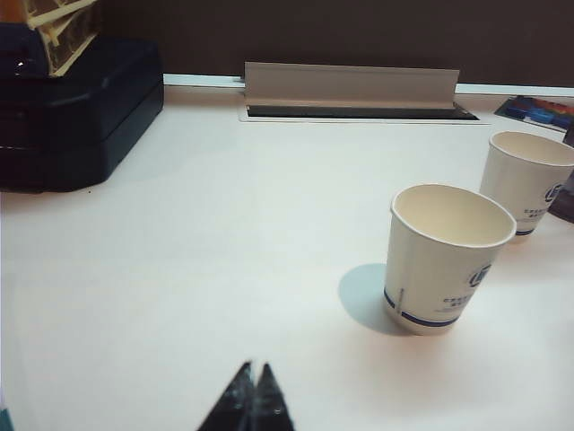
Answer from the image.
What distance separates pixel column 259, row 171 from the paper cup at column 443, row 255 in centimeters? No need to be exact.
27
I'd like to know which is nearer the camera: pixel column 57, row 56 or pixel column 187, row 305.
pixel column 187, row 305
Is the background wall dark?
Yes, the background is dark brown.
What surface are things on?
A white tabletop
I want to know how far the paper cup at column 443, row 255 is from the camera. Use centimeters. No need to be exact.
23
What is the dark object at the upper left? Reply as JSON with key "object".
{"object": "black case"}
